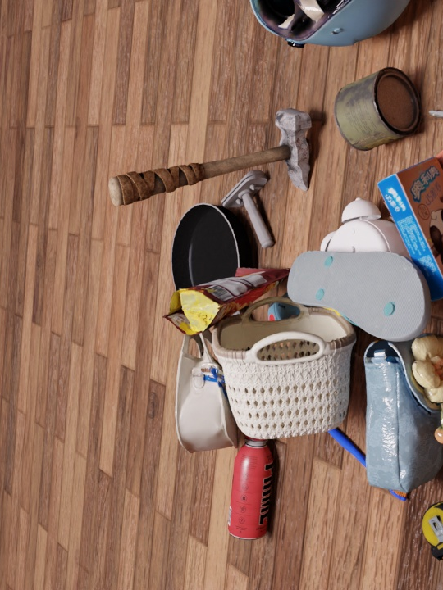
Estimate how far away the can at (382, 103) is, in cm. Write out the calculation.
Opposite edges: (337, 127), (416, 93)
Actual span across the view ≈ 11.2 cm
Apparent span = √((416 - 337)² + (127 - 93)²) = 86 px
Focal length ≈ 750 px
Depth = focal length · actual span / apparent span = 750 · 11.2 / 86 = 97.7 cm
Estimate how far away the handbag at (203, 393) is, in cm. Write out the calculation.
Opposite edges: (195, 336), (210, 450)
Actual span across the view ≈ 17.9 cm
Apparent span = √((210 - 195)² + (450 - 336)²) = 115 px
Depth = focal length · actual span / apparent span = 750 · 17.9 / 115 = 116.7 cm
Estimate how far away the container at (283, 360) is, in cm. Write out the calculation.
Opposite edges: (210, 344), (354, 344)
Actual span across the view ≈ 19.4 cm
Apparent span = 354 - 210 = 144 px
Depth = focal length · actual span / apparent span = 750 · 19.4 / 144 = 101.0 cm
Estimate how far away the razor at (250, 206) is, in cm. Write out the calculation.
Opposite edges: (261, 170), (261, 248)
Actual span across the view ≈ 12.5 cm
Apparent span = 248 - 170 = 78 px
Depth = focal length · actual span / apparent span = 750 · 12.5 / 78 = 120.2 cm
